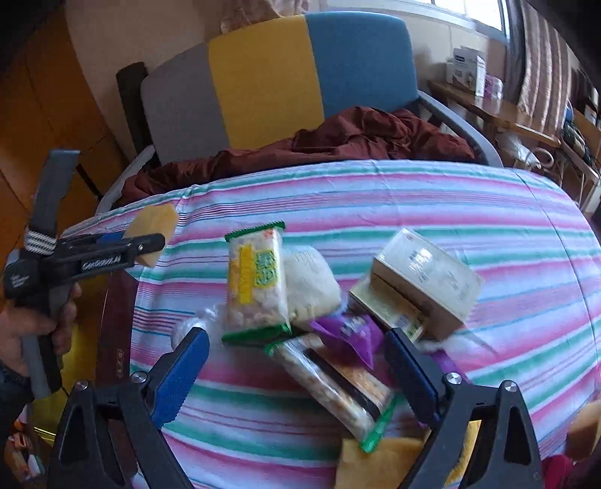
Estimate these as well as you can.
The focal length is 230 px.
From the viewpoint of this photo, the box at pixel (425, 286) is 0.162 meters away.
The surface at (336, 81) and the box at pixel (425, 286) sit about 0.790 meters from each other.
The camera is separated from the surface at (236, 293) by 0.181 meters.
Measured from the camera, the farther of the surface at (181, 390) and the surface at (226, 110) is the surface at (226, 110).
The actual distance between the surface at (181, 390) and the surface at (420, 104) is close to 0.977 meters.
